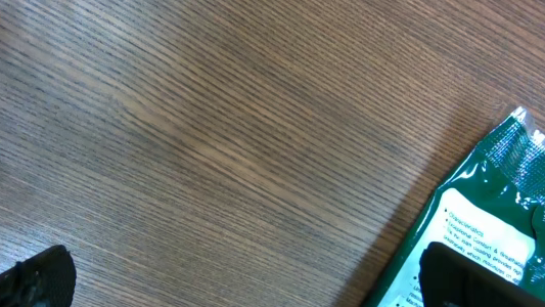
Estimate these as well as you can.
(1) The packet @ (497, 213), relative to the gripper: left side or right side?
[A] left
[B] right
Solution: B
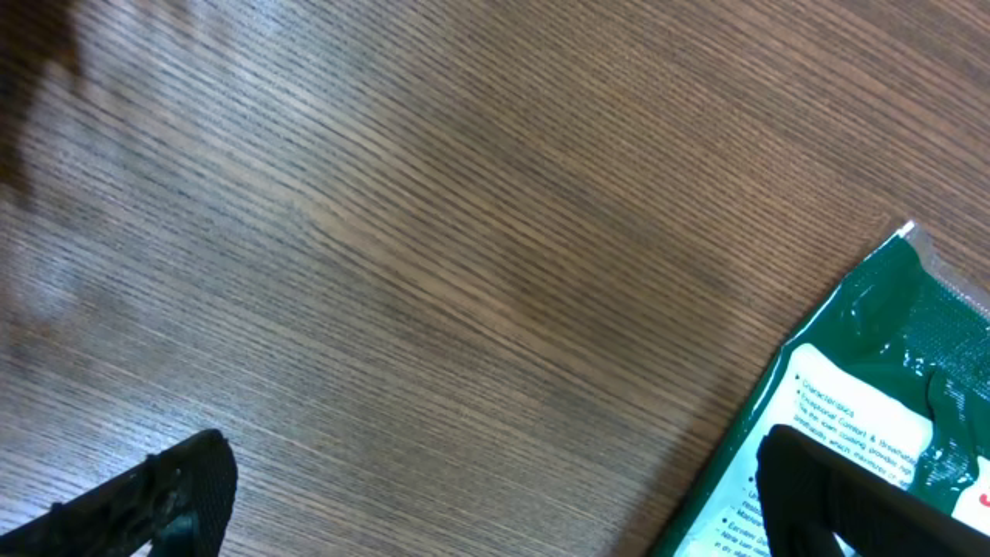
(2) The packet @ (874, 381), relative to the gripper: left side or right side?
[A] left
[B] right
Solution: B
